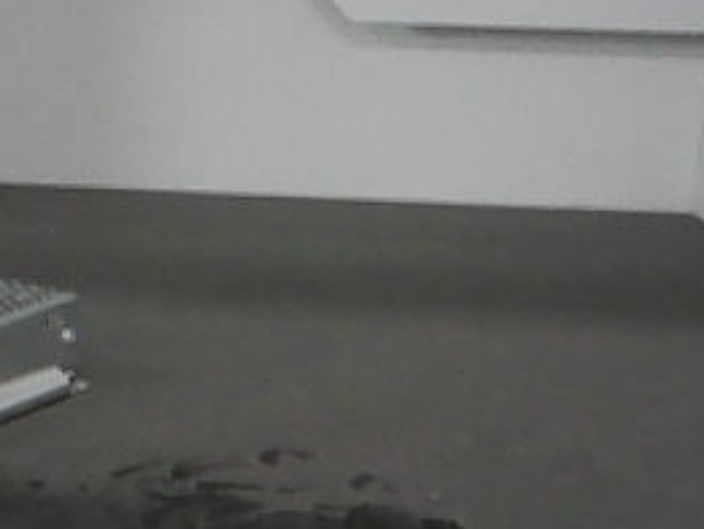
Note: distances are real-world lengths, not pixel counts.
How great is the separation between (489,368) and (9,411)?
220mm

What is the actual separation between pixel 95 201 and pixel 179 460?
477mm

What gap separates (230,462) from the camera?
499 millimetres

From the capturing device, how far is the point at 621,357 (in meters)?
0.644

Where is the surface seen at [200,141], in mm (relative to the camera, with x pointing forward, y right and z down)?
(995, -113, -92)

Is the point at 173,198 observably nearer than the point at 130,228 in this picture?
No

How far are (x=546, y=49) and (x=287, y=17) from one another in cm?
18.9

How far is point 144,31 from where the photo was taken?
97.4 centimetres

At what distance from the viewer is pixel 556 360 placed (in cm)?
63.7

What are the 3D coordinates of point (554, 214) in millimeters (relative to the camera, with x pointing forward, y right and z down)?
(967, 146, -36)

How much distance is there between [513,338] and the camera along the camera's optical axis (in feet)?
2.190

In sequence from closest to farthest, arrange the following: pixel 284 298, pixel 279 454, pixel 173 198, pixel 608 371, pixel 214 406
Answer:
pixel 279 454, pixel 214 406, pixel 608 371, pixel 284 298, pixel 173 198

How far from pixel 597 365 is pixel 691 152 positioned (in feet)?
1.331

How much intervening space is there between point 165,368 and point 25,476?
130 millimetres

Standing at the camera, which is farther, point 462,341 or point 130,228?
point 130,228

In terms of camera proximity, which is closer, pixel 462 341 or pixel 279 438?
pixel 279 438

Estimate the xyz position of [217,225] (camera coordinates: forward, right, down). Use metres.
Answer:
(0.886, -0.090, -0.026)

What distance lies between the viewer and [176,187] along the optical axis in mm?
1004

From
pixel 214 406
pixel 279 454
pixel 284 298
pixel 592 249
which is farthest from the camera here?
pixel 592 249

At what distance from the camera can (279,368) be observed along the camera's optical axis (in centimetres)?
60.8

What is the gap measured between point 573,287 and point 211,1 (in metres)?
0.365

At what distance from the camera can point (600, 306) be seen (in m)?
0.726

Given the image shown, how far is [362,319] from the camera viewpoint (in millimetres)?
689
